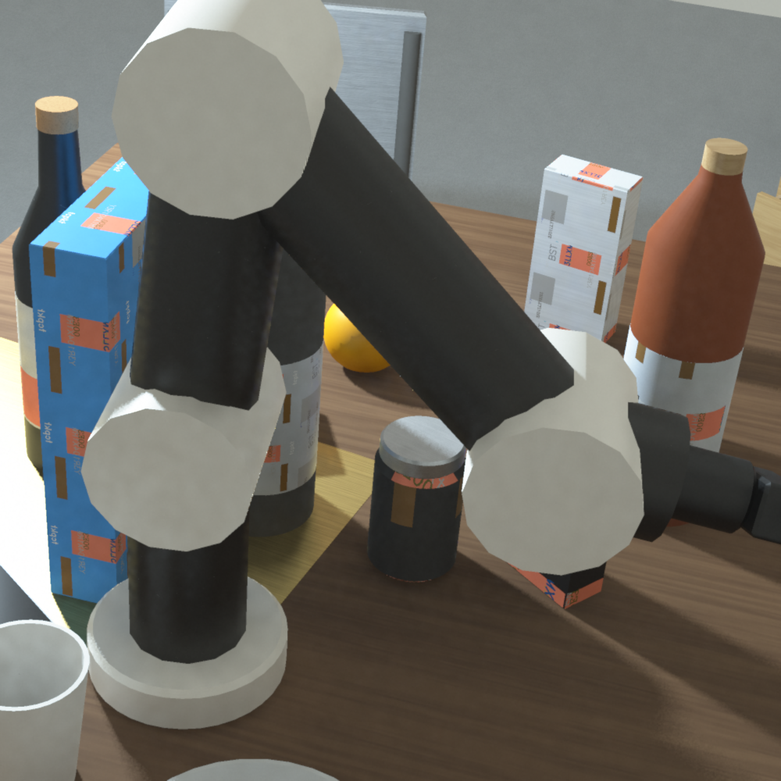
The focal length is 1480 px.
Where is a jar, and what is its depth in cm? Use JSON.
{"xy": [416, 500], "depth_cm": 106.1}
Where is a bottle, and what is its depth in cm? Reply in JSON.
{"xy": [697, 297], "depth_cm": 107.9}
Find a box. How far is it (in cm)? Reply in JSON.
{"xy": [582, 247], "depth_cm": 138.0}
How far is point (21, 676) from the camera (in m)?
0.92
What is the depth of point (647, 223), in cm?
374.7
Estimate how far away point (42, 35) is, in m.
4.56
